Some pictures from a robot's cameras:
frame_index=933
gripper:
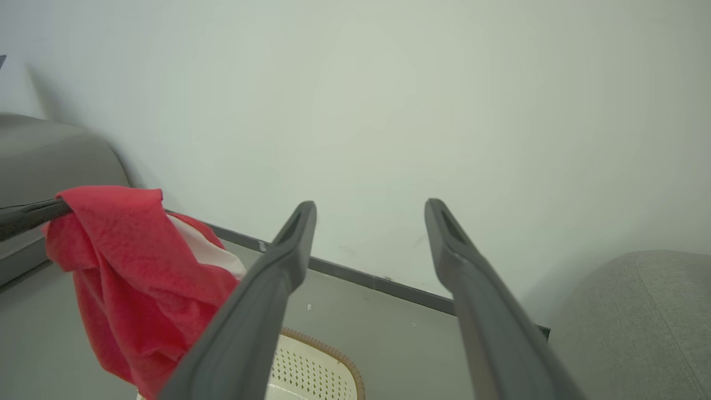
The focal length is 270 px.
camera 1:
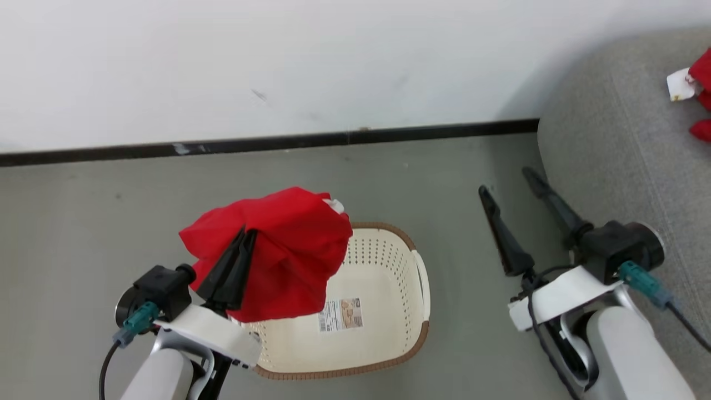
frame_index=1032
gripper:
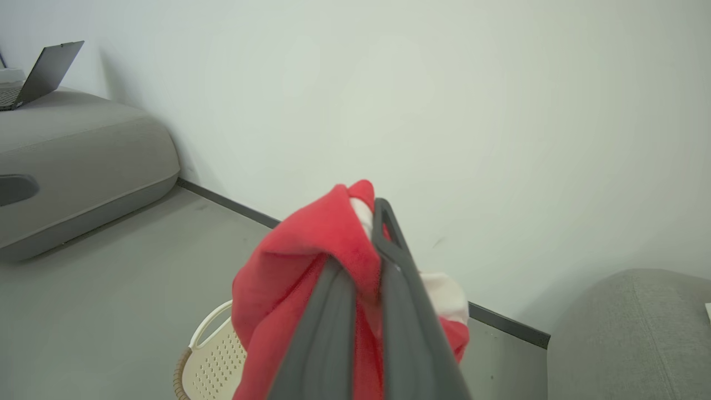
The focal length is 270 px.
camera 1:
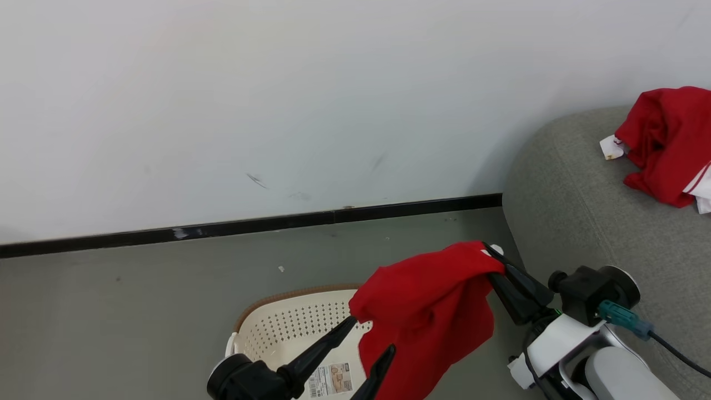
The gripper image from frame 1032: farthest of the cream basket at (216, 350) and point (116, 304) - Point (116, 304)
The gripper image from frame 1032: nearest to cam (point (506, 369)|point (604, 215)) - Point (604, 215)
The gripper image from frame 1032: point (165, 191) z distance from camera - 101.7 centimetres
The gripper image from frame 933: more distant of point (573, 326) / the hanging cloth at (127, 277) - Point (573, 326)
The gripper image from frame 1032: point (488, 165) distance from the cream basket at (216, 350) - 58.2 centimetres
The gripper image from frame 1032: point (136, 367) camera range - 53.7 centimetres
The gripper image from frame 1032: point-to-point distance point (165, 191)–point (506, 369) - 118.7 centimetres
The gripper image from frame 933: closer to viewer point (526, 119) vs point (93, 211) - Point (93, 211)
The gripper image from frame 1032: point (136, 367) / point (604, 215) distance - 91.4 centimetres
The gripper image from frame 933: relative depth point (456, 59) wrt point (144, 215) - 19.7 centimetres
